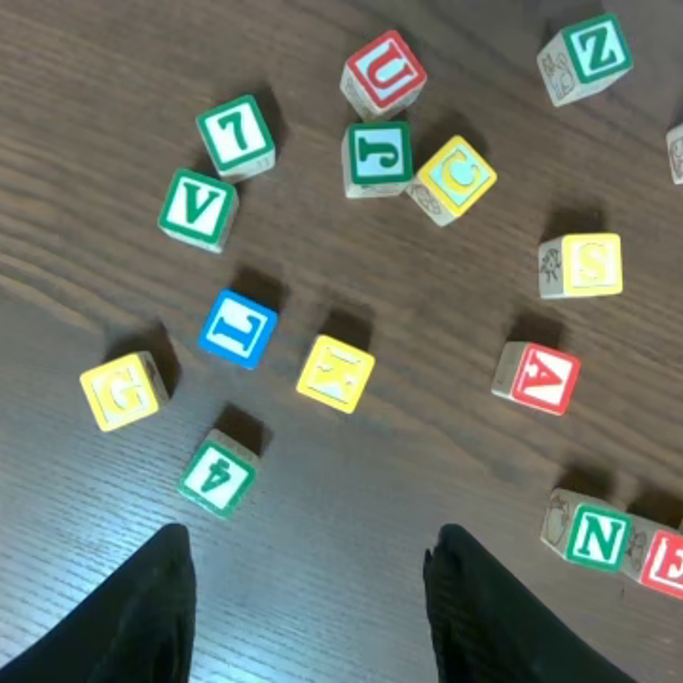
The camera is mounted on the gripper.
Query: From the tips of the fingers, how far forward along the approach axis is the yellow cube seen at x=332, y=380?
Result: 19.0 cm.
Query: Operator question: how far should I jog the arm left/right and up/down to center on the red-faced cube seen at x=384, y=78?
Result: Right 3.8 cm and up 5.6 cm.
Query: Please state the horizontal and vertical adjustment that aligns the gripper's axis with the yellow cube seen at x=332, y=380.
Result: Right 1.3 cm and down 7.6 cm.
